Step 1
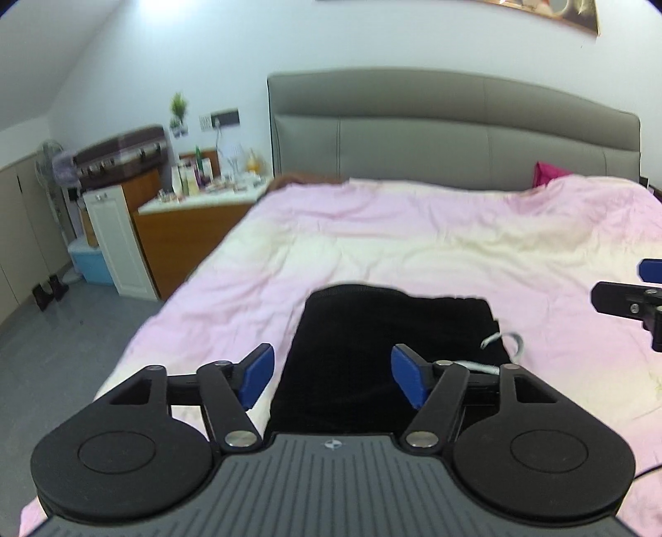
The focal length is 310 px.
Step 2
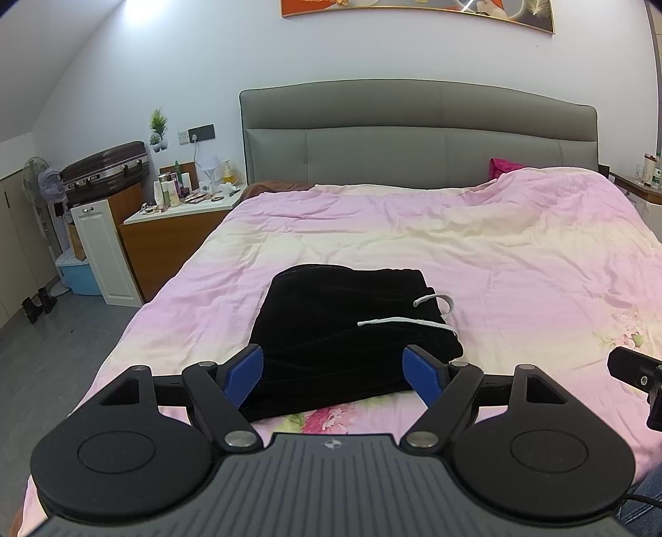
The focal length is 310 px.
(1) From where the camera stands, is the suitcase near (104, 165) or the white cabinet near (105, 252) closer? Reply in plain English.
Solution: It looks like the suitcase is nearer.
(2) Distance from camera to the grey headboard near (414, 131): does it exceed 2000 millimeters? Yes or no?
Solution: No
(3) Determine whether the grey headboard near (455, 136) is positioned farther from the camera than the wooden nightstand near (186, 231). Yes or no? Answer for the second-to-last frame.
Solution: No
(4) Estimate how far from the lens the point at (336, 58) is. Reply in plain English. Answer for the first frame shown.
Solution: Estimated at 1231 millimeters.
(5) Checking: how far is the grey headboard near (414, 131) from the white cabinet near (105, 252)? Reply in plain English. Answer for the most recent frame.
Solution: Close to 1897 millimeters.
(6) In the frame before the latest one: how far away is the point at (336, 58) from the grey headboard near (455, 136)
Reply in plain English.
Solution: Approximately 688 millimeters.
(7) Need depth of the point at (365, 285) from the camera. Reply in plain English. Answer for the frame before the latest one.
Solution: That's 506 millimeters.
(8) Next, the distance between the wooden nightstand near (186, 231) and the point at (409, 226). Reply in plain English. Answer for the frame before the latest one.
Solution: It's about 1080 millimeters.
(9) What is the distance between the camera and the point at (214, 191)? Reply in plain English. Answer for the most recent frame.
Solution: 1541 millimeters.
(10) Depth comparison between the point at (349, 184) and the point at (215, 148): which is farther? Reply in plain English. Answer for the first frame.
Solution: It's the point at (215, 148).
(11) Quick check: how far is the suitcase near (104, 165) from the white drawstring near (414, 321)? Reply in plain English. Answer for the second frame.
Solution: The distance is about 1776 millimeters.
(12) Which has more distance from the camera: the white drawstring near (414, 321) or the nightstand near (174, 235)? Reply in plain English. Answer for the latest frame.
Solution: I think the nightstand.
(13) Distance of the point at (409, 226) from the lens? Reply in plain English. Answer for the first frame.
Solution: Approximately 783 millimeters.
